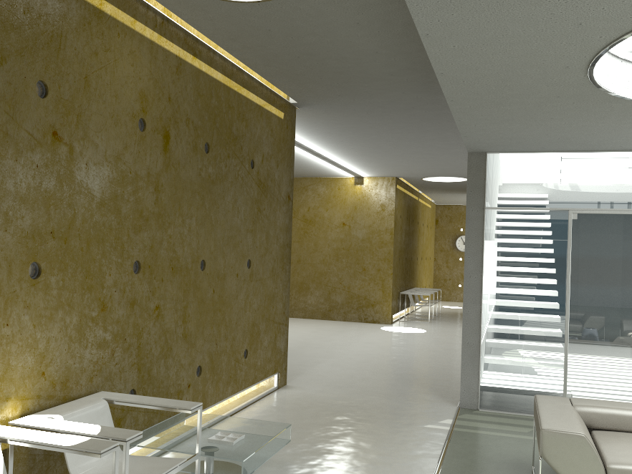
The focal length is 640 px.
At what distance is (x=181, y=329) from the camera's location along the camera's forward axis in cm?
507

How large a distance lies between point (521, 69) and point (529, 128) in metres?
1.79

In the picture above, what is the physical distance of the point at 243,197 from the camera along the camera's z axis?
6163 millimetres

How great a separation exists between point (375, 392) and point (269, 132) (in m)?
3.17

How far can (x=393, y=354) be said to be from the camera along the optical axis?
9999 millimetres

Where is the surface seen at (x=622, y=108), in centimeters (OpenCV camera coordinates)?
(219, -92, 457)

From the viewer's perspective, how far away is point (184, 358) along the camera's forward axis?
202 inches

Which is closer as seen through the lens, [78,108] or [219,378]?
[78,108]

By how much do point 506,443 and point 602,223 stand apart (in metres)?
2.41

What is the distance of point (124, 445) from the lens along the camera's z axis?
307 centimetres

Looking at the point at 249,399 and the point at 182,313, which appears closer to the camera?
the point at 182,313

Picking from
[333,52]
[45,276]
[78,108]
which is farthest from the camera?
[333,52]

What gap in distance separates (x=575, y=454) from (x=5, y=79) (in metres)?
3.83

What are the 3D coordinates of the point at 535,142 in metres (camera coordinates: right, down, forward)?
(2.07, -0.89, 6.02)

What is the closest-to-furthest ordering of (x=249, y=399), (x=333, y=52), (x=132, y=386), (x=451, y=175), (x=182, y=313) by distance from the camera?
(x=132, y=386) → (x=182, y=313) → (x=333, y=52) → (x=249, y=399) → (x=451, y=175)

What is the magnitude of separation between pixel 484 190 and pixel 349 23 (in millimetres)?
2724

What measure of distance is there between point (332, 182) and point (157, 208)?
33.2 ft

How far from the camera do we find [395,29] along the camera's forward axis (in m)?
4.83

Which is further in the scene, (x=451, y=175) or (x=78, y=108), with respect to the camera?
(x=451, y=175)

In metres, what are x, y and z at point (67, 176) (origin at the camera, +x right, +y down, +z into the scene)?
(-1.46, -0.36, 3.72)

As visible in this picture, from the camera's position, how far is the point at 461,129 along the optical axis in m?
5.51

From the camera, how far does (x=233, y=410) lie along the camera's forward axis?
241 inches

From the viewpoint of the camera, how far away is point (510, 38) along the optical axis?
318cm
